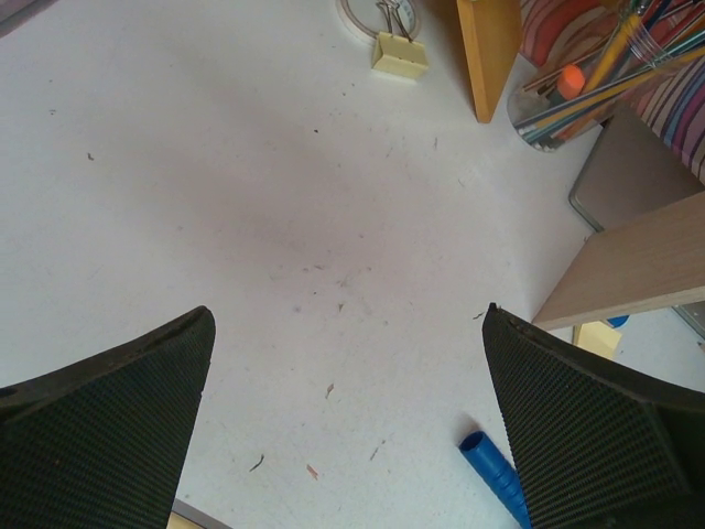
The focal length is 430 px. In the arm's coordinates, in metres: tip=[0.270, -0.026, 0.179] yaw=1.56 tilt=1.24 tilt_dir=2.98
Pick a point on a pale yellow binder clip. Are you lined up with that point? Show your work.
Pale yellow binder clip: at (400, 55)
Where the gripper would land if lowered vertically: (250, 365)
Error right in the image ≈ 0.114 m
Error up in the image ≈ 0.290 m
Image right, in the arm's axes = (cos(yaw), sin(yaw)) = (cos(1.56), sin(1.56)) = (0.011, 1.000)
Image up, in the arm's axes = (-sin(yaw), cos(yaw)) = (-1.000, 0.011)
Move = error right * image right + error up * image up = 0.114 * (0.011, 1.000) + 0.290 * (-1.000, 0.011) = (-0.289, 0.117) m
New position = tip + move = (0.270, -0.026) + (-0.289, 0.117) = (-0.019, 0.091) m
Length of the move = sqrt((-0.289)^2 + 0.117^2) = 0.312 m
Lined up (within 0.02 m)? 0.312 >= 0.02, so no
